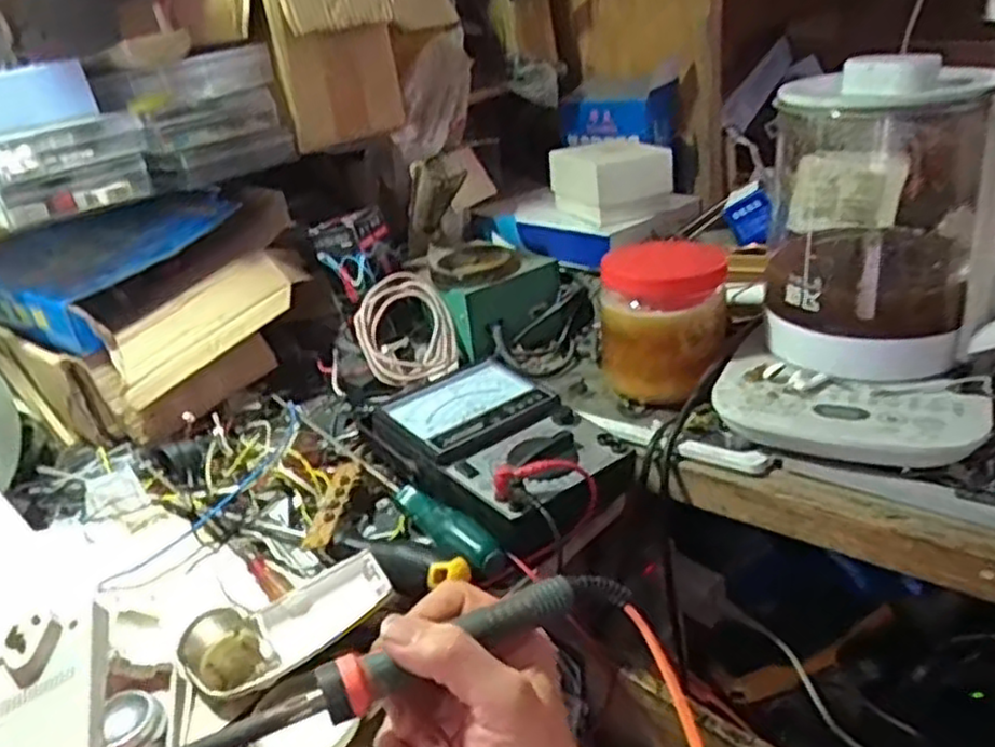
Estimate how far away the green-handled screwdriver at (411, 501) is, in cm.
59.1
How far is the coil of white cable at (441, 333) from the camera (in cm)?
71.0
